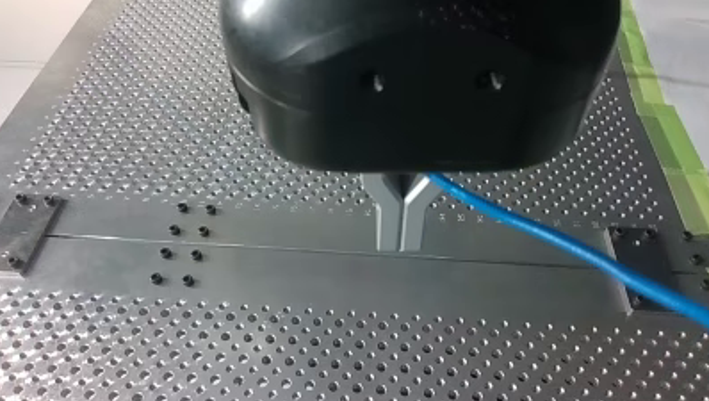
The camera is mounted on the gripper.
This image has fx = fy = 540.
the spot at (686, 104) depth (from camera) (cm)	70.8
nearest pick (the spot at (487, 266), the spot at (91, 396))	spot at (91, 396)
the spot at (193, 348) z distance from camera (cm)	47.2
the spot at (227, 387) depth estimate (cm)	44.8
